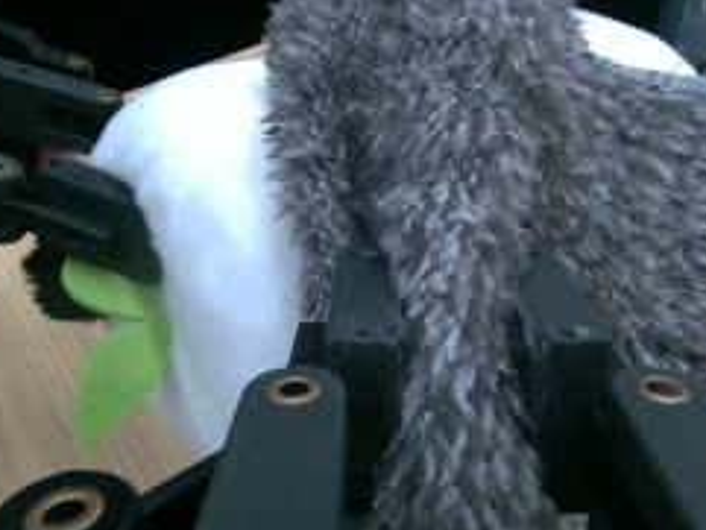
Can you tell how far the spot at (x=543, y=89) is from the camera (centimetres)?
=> 9.0 cm or so.
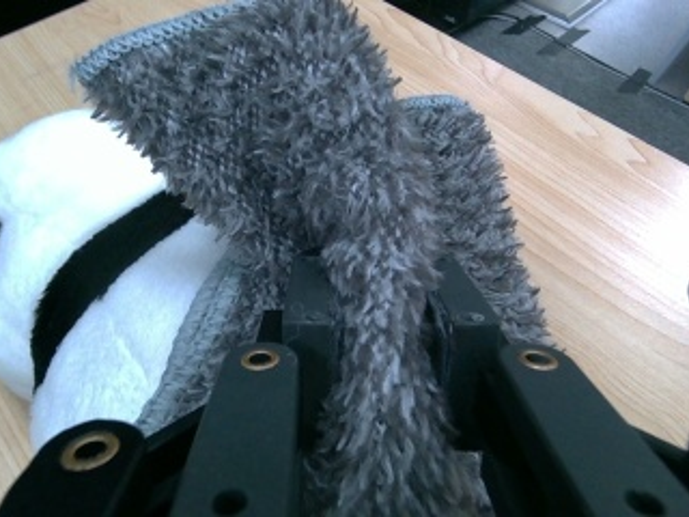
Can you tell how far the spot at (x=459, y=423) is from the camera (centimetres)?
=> 7.9 cm or so.
